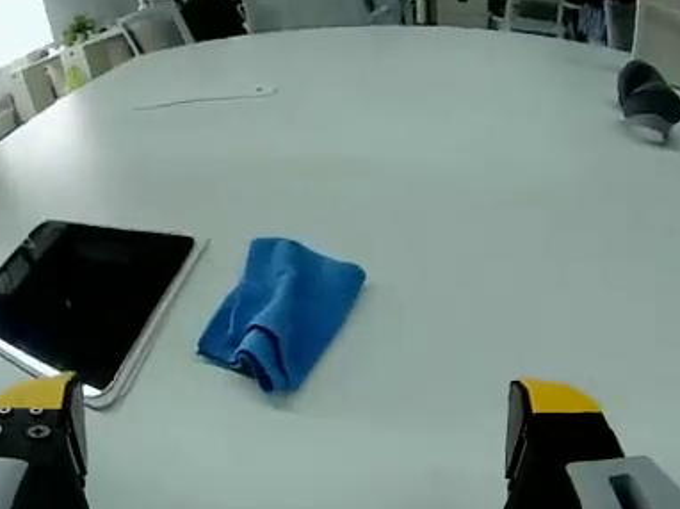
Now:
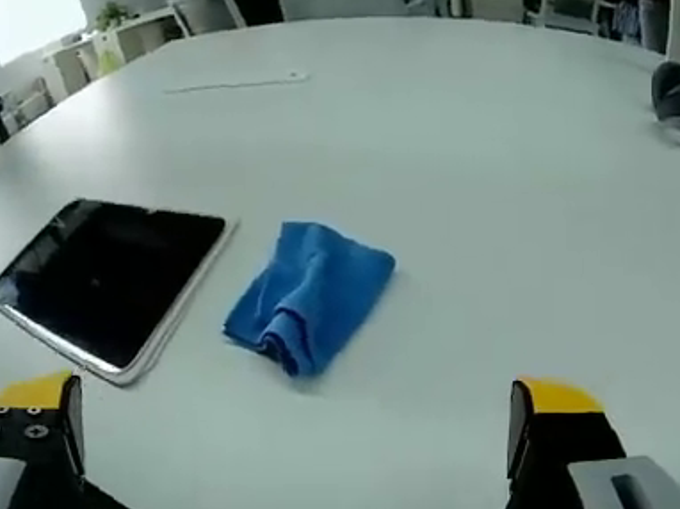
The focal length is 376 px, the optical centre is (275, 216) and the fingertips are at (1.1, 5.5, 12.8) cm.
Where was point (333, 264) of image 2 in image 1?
[303, 280]
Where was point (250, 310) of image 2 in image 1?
[222, 329]
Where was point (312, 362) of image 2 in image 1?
[287, 378]
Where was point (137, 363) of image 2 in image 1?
[116, 385]
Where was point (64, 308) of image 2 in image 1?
[39, 331]
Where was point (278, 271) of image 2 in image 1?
[248, 289]
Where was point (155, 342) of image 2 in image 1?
[132, 363]
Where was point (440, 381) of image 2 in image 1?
[418, 390]
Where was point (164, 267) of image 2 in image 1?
[136, 287]
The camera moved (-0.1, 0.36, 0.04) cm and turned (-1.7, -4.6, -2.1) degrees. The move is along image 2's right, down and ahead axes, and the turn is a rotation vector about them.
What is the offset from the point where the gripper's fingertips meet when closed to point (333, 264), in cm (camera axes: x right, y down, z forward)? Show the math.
Match in image 1: (303, 280)
Lens distortion: small
With the camera's turn undone = (303, 280) rotated by (1.7, 4.6, 2.1) degrees = (331, 271)
Parallax in y = 271 − 264 = 7 px, too small to triangulate
Depth ≈ 23.1 cm
Right of the camera = (x − centre x) × depth ÷ focal length = (333 − 275) × 23.1 ÷ 376 = 3.6 cm
Down from the camera = (y − centre y) × depth ÷ focal length = (264 − 216) × 23.1 ÷ 376 = 2.9 cm
From the fingertips = (right, down, depth) − fingertips = (3.6, 2.9, 23.1) − (1.1, 5.5, 12.8) = (2.5, -2.6, 10.3) cm
Between the fingers? no
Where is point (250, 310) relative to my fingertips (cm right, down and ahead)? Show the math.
Match in image 1: (222, 329)
Lens distortion: small
With the camera's turn undone = (222, 329) rotated by (1.7, 4.6, 2.1) degrees = (249, 315)
Parallax in y = 315 − 310 = 5 px, too small to triangulate
Depth ≈ 22.8 cm
Right of the camera ≈ -1.6 cm
Down from the camera ≈ 5.9 cm
From the fingertips = (right, down, depth) − fingertips = (-1.6, 5.9, 22.8) − (1.1, 5.5, 12.8) = (-2.7, 0.4, 10.0) cm
Between the fingers? no
